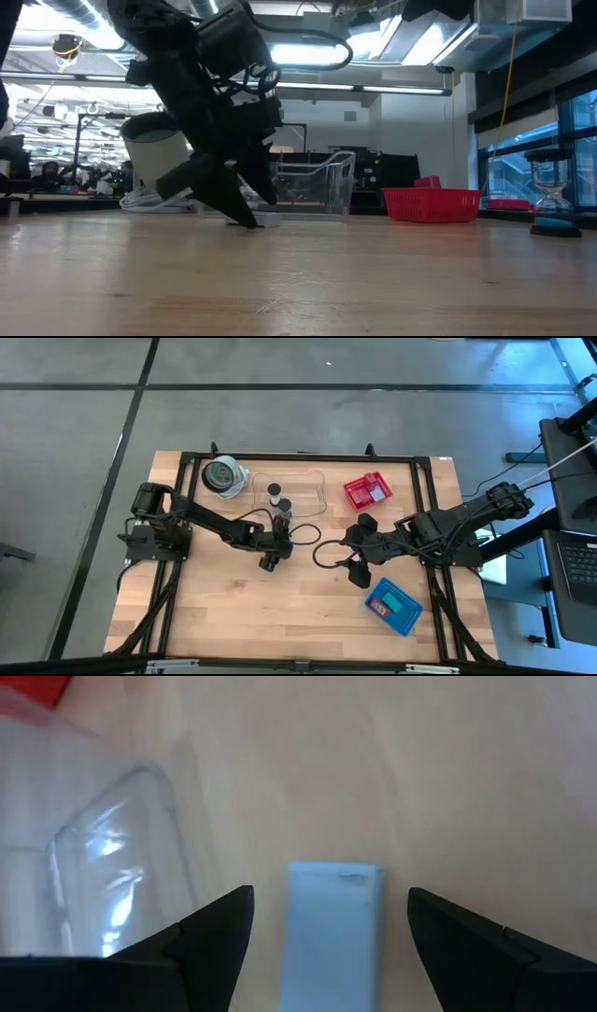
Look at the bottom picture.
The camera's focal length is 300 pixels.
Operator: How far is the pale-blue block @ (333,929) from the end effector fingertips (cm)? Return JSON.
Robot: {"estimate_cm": 1.1}
